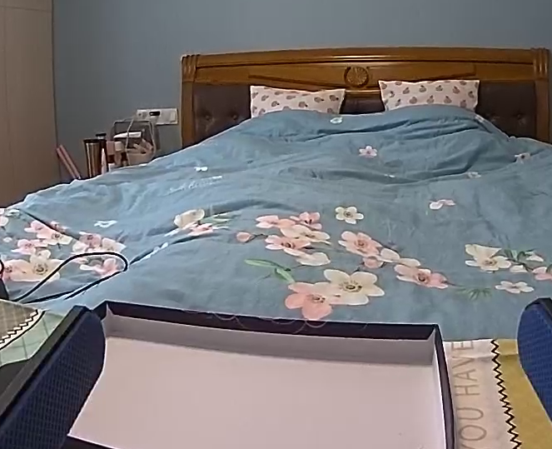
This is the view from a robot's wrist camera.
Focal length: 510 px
Prompt: How much more distant from the viewpoint is the spot at x=245, y=93 than the spot at x=458, y=129, in meters? Reply in plain English.
Response: In this image, the spot at x=245, y=93 is behind the spot at x=458, y=129 by roughly 0.54 m.

Prompt: In the actual world, the spot at x=484, y=28 is how far from the spot at x=330, y=94, in meters? Reply in plain English.
Response: The real-world distance between the spot at x=484, y=28 and the spot at x=330, y=94 is approximately 0.80 m.

Prompt: How far from the camera would you say the spot at x=22, y=176 is, in meters? Reply in plain English.
Response: The range from the camera to the spot at x=22, y=176 is 2.68 m.

Prompt: Relative to the camera, is the spot at x=313, y=364 farther off than the spot at x=484, y=28? (yes/no)
Response: No

Prompt: In this picture, how far from the camera is the spot at x=304, y=47, in meters? Reply in plain English.
Response: From where the picture was taken, the spot at x=304, y=47 is about 2.38 m away.

Prompt: Distance from the spot at x=304, y=47 to the spot at x=458, y=129, in meters? Reply in plain English.
Response: The estimated distance from the spot at x=304, y=47 to the spot at x=458, y=129 is 0.91 m.

Prompt: How far does the spot at x=245, y=93 sit from the spot at x=22, y=176, in meters? Reply in plain English.
Response: Going straight from the spot at x=22, y=176 to the spot at x=245, y=93 covers 1.39 m.

Prompt: Camera distance of the spot at x=330, y=94, in meters? Reply in plain English.
Response: The photo places the spot at x=330, y=94 at a depth of 2.22 m.

